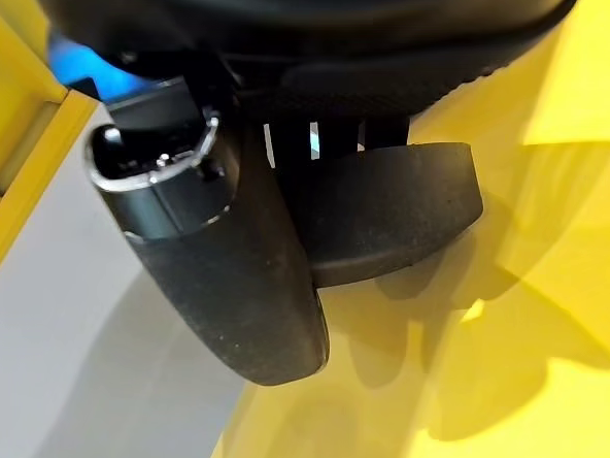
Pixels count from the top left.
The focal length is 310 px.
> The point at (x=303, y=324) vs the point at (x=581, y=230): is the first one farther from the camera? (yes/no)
no
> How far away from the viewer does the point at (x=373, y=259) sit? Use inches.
3.1 inches
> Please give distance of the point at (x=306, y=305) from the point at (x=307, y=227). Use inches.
0.7 inches
